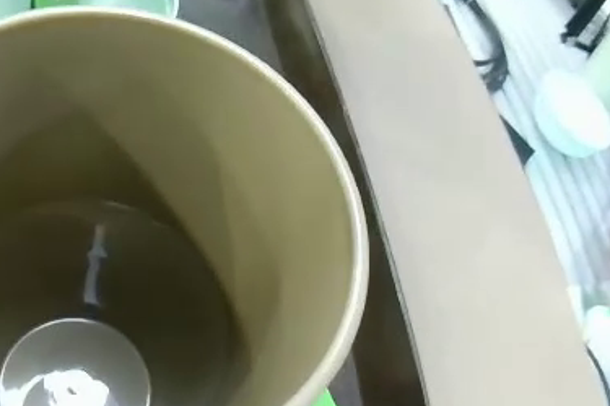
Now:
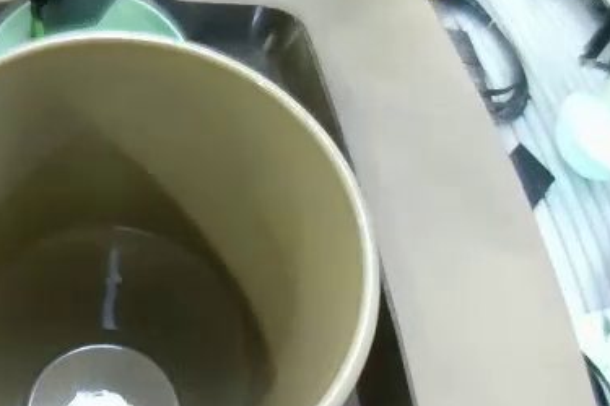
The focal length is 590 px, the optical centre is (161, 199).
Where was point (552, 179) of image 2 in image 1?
[531, 152]
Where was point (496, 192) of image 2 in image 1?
[486, 144]
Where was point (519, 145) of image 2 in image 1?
[499, 116]
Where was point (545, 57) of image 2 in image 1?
[524, 34]
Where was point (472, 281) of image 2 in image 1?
[465, 230]
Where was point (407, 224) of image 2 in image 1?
[398, 168]
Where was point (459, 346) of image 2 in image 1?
[454, 294]
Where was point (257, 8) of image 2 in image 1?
out of view
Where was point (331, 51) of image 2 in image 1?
out of view
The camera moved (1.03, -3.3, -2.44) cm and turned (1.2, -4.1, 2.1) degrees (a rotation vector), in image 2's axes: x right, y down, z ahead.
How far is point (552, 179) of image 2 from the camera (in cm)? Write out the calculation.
Same point in image 1: (531, 152)
Lens distortion: too large to triangulate
Depth ≈ 54.8 cm
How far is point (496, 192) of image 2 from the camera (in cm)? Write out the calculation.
Same point in image 1: (486, 144)
Lens distortion: too large to triangulate
Depth ≈ 36.6 cm
